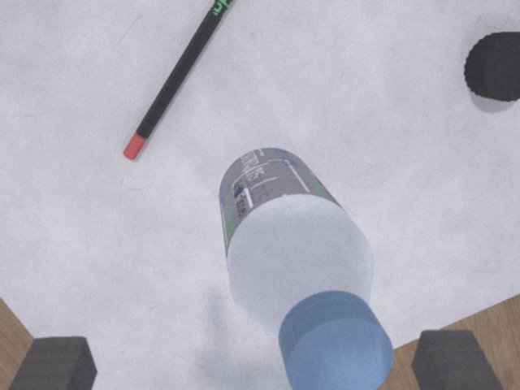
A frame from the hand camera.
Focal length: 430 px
**Question:** From the wrist camera view, is the cap on the gripper's left side? Yes or no?
**Answer:** no

**Question:** Do I correct left or right to get aligned with the bottle?
**Answer:** right

**Question:** To get my fingers lined up with the pencil, which way and how far do I move sideways?
**Answer:** left: 0.039 meters

**Question:** Does reaching the surface at [119, 76] mean moving the hand left or right?
**Answer:** left

**Question:** Sideways distance, fingertips to the surface at [268, 353]?
**Answer:** right: 0.010 meters

**Question:** How much more forward travel do the fingers need to be level with the pencil?
**Answer:** about 0.163 meters

**Question:** What is the depth value of the cap?
**Answer:** about 0.228 meters

**Question:** What forward advance puts the fingertips level with the bottle?
**Answer:** about 0.042 meters

